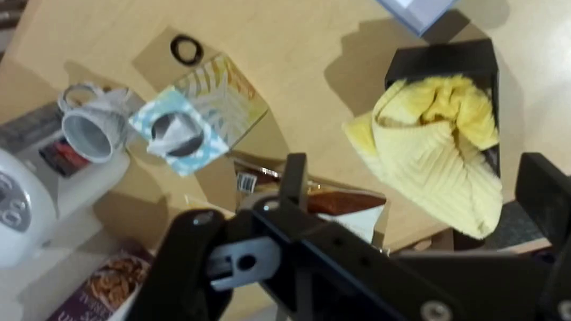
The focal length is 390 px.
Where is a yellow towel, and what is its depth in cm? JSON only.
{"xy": [425, 131], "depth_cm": 45.6}
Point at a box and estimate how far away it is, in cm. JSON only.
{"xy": [465, 59], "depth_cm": 45.0}
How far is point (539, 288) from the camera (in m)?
0.085
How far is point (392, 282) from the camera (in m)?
0.076
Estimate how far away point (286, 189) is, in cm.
12.9
